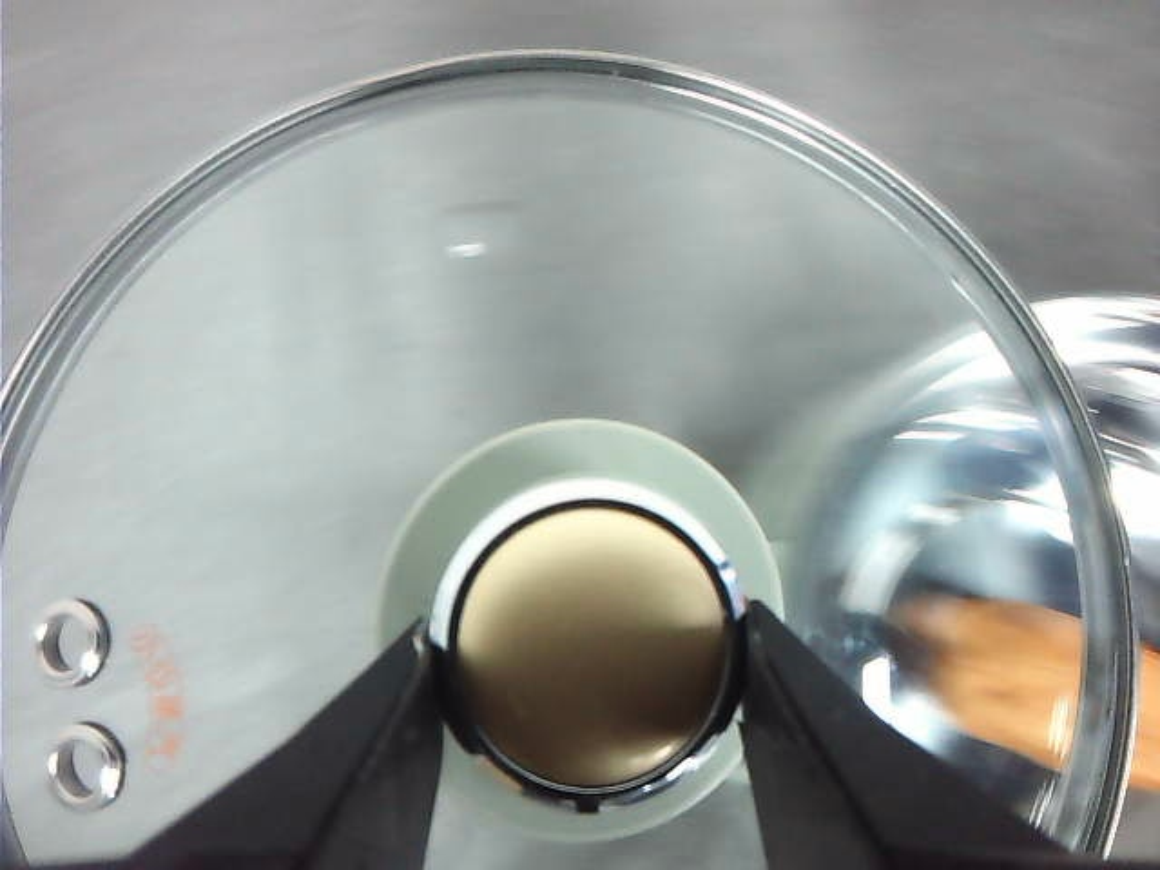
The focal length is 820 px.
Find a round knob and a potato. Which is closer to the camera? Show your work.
Round knob: at (591, 651), depth: about 9.3 cm
Potato: at (1015, 669), depth: about 30.6 cm
Comparison: 9.3 < 30.6
Closer: round knob
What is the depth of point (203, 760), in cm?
36.5
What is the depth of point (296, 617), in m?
0.376
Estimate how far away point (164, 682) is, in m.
0.370
